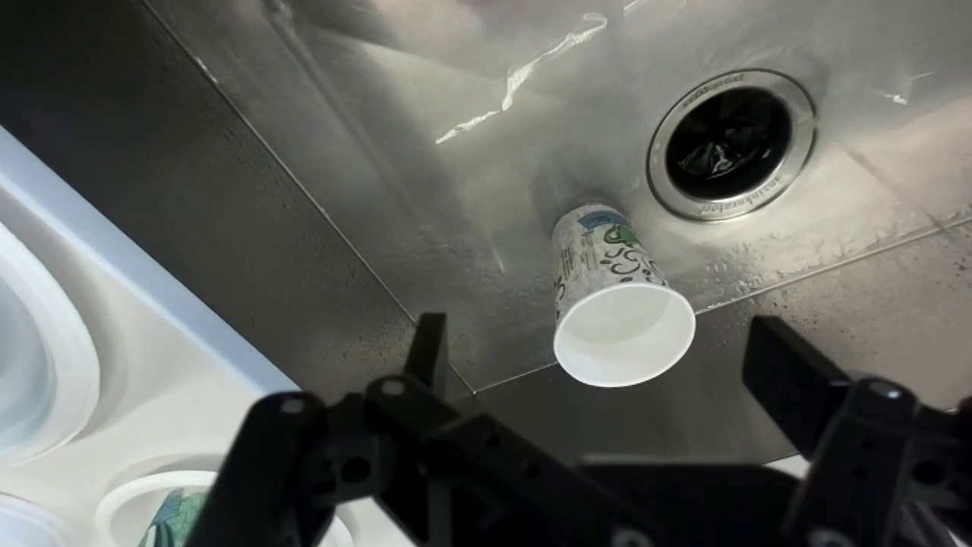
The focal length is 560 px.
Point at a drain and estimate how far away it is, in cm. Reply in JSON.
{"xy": [733, 135], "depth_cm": 39.3}
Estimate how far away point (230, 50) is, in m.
0.34
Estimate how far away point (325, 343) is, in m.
0.35
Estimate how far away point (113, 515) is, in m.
0.33
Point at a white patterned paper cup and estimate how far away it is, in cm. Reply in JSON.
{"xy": [626, 316], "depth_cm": 35.4}
